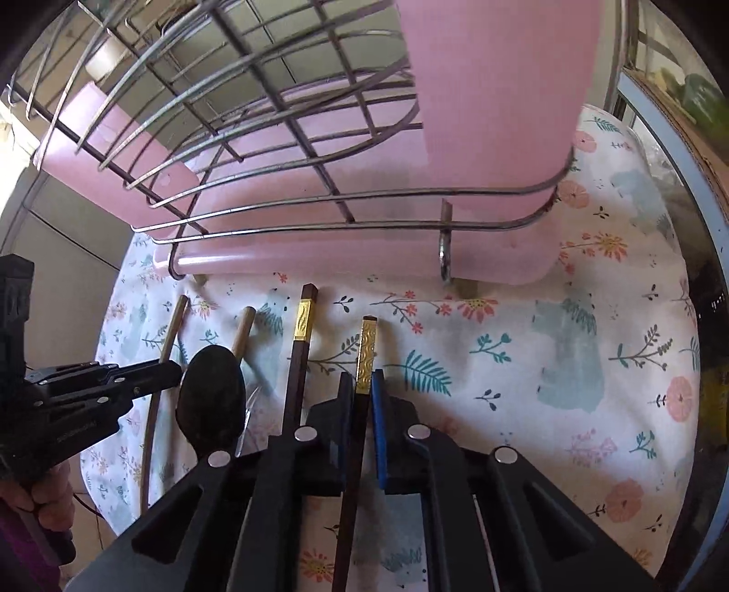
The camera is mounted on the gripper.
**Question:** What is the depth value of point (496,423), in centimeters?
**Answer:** 10.3 centimeters.

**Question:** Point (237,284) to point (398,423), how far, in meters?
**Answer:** 0.138 meters.

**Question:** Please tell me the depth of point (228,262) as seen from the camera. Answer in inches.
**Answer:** 5.6 inches.

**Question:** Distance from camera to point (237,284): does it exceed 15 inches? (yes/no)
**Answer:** No.

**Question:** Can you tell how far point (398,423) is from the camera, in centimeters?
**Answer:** 8.8 centimeters.

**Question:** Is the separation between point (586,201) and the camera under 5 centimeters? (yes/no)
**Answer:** No.

